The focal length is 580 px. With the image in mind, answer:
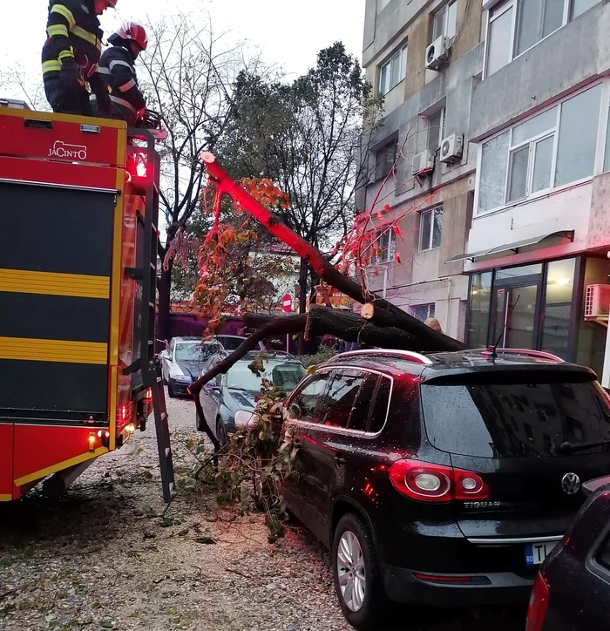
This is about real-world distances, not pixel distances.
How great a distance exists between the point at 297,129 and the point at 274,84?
98.4 inches

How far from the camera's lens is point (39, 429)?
14.7 ft

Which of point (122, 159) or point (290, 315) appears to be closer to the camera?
point (122, 159)

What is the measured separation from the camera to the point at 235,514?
5801 mm

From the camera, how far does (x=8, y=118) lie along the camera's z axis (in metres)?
4.54

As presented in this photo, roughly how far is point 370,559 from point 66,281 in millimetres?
3072

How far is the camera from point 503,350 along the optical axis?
4.38 meters

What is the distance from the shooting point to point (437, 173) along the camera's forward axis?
1647 cm

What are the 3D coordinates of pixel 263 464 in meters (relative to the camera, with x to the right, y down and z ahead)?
(-0.41, 1.46, 5.70)

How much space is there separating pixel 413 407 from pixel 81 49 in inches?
180

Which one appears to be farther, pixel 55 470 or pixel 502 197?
pixel 502 197

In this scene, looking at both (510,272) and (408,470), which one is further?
(510,272)

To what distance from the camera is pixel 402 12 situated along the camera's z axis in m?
19.3

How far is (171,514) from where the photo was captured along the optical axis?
18.8 feet

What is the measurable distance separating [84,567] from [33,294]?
7.07ft

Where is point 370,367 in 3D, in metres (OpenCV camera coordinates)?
(0.47, 0.37, 4.09)

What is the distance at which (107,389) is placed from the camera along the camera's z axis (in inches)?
182

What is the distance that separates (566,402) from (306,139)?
1523 centimetres

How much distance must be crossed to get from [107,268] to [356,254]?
326 cm

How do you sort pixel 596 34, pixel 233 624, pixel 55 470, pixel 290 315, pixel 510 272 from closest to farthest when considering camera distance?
pixel 233 624 → pixel 55 470 → pixel 290 315 → pixel 596 34 → pixel 510 272

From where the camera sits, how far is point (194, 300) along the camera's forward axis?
6.82 m

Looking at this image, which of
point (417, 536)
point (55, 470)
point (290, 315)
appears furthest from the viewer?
point (290, 315)

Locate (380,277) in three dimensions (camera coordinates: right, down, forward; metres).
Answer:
(2.62, -1.32, 20.12)
